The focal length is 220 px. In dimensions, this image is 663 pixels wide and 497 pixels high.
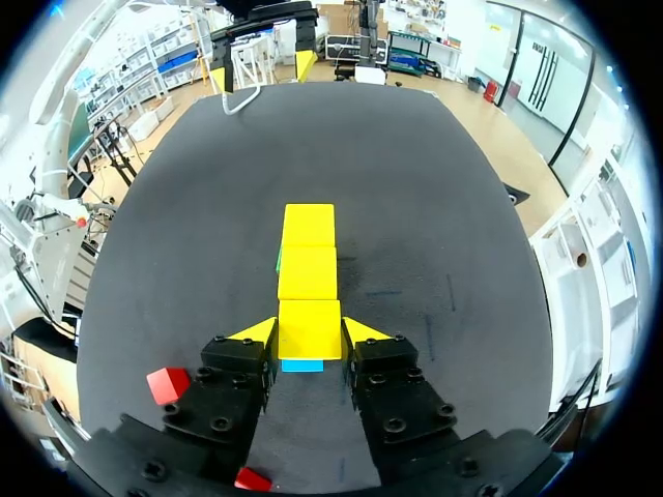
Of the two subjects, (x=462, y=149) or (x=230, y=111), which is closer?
(x=462, y=149)

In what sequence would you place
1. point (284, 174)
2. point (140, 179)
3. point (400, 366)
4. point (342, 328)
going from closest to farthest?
point (400, 366)
point (342, 328)
point (284, 174)
point (140, 179)

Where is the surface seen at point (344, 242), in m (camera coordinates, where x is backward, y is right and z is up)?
(-0.220, 0.027, -0.001)

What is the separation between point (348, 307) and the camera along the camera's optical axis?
0.188m

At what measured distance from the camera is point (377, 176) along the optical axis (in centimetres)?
26.7

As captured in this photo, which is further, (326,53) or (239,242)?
(326,53)

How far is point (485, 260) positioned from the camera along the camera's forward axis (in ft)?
0.659

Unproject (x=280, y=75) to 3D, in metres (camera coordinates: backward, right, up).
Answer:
(-2.654, -0.587, 2.601)

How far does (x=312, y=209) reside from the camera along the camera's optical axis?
125 millimetres

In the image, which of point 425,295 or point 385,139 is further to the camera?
point 385,139

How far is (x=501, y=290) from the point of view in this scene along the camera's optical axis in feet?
0.592

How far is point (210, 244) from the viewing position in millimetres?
225

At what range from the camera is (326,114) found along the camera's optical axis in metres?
0.358

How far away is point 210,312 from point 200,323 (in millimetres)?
17

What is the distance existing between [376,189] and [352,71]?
9.238ft

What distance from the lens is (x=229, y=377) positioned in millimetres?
64

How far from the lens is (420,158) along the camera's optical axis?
0.287 meters

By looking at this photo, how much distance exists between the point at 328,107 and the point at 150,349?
0.481m

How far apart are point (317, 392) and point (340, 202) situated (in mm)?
197

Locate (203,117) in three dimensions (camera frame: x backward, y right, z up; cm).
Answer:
(-39.9, -26.6, 28.9)

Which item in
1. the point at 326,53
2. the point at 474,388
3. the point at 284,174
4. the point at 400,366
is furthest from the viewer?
the point at 326,53

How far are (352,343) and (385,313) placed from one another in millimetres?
112

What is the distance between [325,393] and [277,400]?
42 mm
